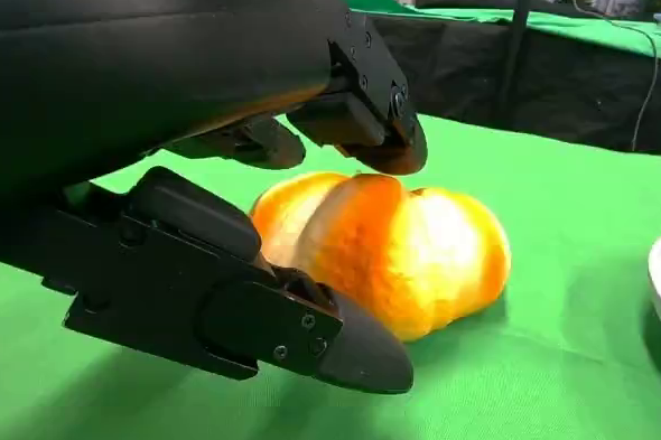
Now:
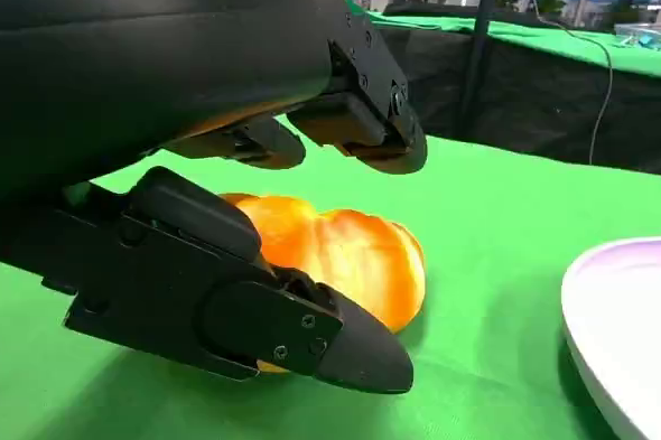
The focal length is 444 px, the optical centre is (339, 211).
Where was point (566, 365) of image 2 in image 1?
[658, 340]
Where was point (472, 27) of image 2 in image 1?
[510, 18]
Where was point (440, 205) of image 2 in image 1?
[499, 191]
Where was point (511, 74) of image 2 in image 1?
[550, 65]
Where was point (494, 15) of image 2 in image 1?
[533, 5]
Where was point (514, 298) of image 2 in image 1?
[589, 279]
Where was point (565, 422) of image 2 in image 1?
out of view
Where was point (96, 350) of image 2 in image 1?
hidden
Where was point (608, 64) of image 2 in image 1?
[654, 53]
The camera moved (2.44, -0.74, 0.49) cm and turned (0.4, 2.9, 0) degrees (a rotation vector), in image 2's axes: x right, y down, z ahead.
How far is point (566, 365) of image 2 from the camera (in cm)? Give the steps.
Same point in image 1: (658, 340)
Lens distortion: small
Without the rotation = (658, 340) rotated by (-0.4, -2.9, 0) degrees = (626, 339)
Disparity in x = 626 - 566 = 60 px
Pixels from centre = 626 - 339 = 287 px
Depth = (focal length × move right - pixels from centre × move ahead) / disparity = (444 × 2.44 - 287 × 0.49) / 60 = (1083.36 - 140.63) / 60 = 942.73 / 60 = 15.7 cm
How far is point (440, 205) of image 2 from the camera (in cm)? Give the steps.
Same point in image 1: (499, 191)
Lens distortion: small
Without the rotation = (499, 191) rotated by (-0.4, -2.9, 0) degrees = (474, 194)
Disparity in x = 474 - 440 = 34 px
Pixels from centre = 474 - 339 = 135 px
Depth = (focal length × move right - pixels from centre × move ahead) / disparity = (444 × 2.44 - 135 × 0.49) / 34 = (1083.36 - 66.15) / 34 = 1017.21 / 34 = 29.9 cm
